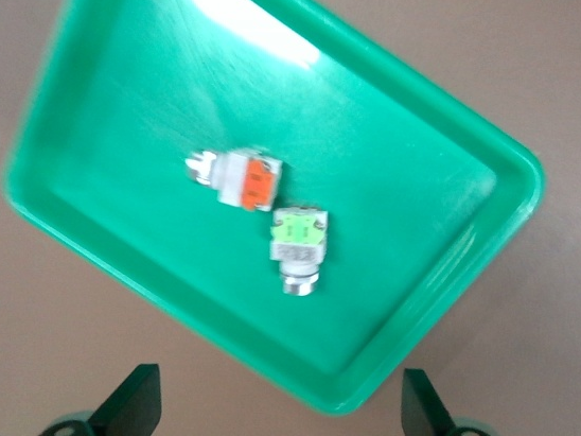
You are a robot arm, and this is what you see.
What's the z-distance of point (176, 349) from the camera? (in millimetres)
~372 millimeters
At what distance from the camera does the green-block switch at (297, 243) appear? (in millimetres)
~293 millimeters
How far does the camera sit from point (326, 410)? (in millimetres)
~330 millimeters
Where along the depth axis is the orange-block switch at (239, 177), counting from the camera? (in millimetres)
~289 millimeters
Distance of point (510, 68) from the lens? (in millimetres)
~269 millimeters
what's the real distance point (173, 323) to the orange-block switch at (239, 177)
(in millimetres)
~159 millimeters
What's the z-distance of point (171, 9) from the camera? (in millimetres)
~298 millimeters
